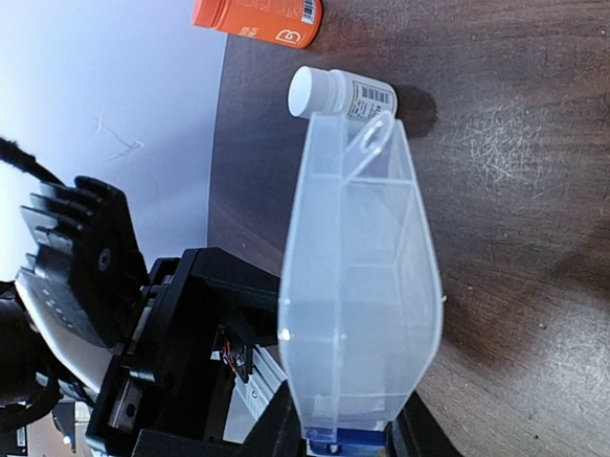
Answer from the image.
A crop window is centered on the orange bottle seen at x=235, y=4. To re-center it on the small white bottle seen at x=333, y=91, which way should it slide, left or right? -> right
A person stands opposite the camera, facing it. Is 'reach left from the orange bottle seen at x=235, y=4' the right advice for getting the small white bottle seen at x=333, y=91? -> yes
